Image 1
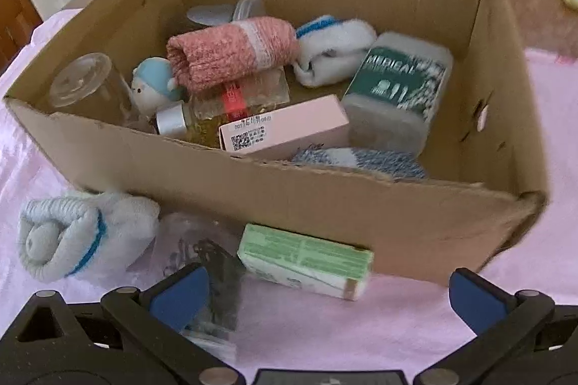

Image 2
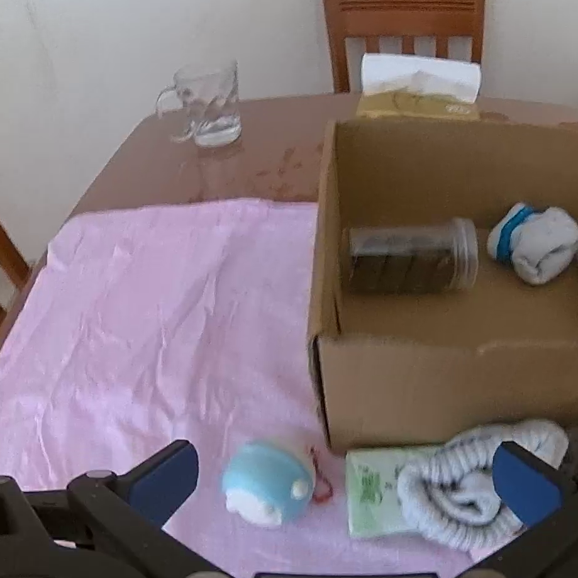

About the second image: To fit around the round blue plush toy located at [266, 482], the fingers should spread 46 mm.
